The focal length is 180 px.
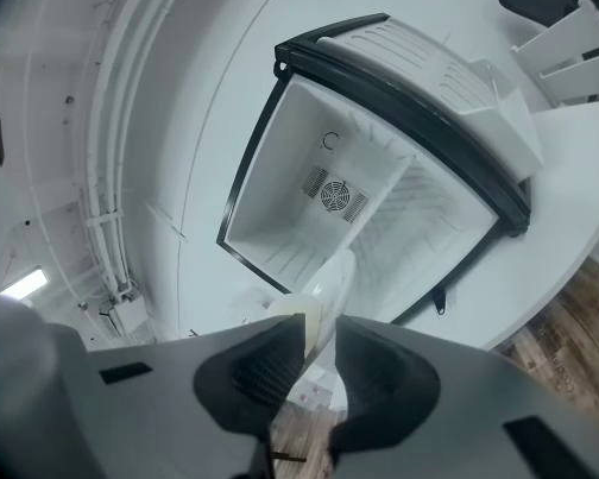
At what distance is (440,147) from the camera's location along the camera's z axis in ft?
0.575

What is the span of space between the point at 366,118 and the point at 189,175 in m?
1.444

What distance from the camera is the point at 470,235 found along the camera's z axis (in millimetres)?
232

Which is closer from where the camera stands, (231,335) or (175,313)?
(231,335)

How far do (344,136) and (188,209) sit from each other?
1.433 metres

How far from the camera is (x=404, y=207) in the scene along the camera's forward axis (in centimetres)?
42.2

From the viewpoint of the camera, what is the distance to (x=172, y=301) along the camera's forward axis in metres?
2.216

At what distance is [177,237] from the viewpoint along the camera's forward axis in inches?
62.50

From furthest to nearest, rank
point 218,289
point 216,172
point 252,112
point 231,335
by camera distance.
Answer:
point 218,289 > point 216,172 > point 252,112 > point 231,335

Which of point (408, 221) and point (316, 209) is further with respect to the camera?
point (316, 209)

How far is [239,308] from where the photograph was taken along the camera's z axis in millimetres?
1353

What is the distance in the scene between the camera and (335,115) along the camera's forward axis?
325 millimetres

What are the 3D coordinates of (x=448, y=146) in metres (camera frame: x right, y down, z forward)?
(0.190, -0.118, 0.166)

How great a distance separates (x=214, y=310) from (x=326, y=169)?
1.955 metres

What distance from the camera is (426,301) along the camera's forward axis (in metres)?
0.294

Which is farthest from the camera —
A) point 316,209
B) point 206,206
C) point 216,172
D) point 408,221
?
point 206,206

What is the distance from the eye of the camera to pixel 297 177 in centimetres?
50.3

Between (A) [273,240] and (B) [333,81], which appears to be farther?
(A) [273,240]

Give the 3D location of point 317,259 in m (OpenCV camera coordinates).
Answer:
(0.053, 0.060, 0.524)

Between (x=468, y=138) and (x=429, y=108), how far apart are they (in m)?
0.065

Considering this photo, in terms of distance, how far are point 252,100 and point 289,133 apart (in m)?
0.854

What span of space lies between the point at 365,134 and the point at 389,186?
149 millimetres

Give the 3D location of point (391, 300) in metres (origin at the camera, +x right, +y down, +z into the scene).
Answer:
(0.207, 0.143, 0.370)
